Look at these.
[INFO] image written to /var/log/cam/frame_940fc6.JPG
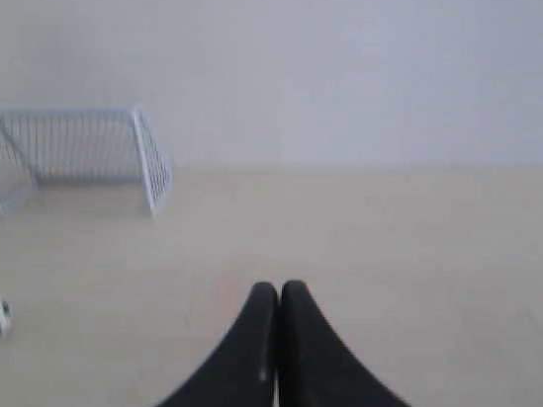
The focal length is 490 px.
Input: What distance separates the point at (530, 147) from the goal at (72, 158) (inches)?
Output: 24.9 inches
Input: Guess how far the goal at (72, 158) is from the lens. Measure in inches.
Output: 27.2 inches
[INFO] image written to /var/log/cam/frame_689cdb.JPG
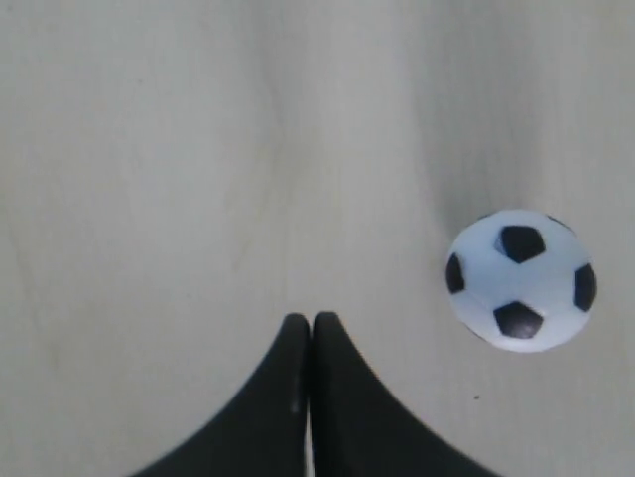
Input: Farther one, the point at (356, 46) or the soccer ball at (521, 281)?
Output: The point at (356, 46)
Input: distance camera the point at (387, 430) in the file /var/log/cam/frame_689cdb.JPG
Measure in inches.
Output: 2.8 inches
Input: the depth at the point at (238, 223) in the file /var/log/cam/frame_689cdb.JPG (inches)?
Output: 5.5 inches
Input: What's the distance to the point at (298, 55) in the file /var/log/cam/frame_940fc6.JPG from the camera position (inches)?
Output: 24.4 inches
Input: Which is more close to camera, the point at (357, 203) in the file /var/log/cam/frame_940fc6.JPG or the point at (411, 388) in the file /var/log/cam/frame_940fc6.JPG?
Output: The point at (411, 388) in the file /var/log/cam/frame_940fc6.JPG
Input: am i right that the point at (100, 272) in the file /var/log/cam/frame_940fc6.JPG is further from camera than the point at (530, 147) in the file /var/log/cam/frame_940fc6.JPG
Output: No
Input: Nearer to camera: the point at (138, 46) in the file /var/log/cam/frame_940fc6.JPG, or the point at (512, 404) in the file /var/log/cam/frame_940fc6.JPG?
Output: The point at (512, 404) in the file /var/log/cam/frame_940fc6.JPG
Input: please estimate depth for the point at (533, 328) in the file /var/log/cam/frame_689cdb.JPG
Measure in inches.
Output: 4.4 inches
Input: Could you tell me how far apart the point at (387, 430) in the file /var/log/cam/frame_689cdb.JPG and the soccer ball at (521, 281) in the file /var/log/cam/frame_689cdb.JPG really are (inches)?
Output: 2.2 inches
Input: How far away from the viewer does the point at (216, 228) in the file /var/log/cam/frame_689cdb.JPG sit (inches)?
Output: 5.5 inches
